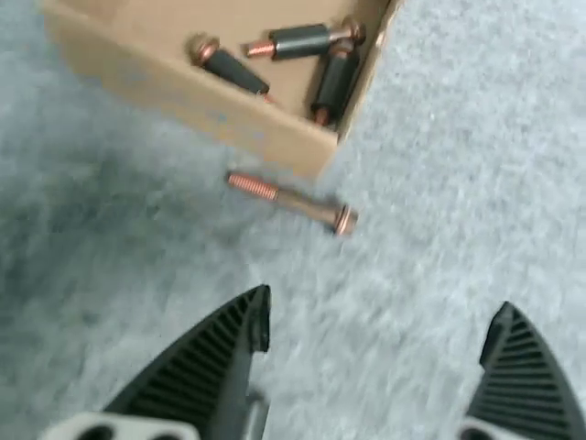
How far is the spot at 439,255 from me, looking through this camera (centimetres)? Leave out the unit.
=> 24.4
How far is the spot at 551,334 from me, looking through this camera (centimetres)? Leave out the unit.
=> 24.5
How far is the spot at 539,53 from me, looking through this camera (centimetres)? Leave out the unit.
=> 30.3
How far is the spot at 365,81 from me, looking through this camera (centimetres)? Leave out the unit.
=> 21.3
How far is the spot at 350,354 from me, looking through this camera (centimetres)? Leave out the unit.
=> 21.8
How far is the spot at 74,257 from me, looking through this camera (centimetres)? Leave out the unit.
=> 20.6
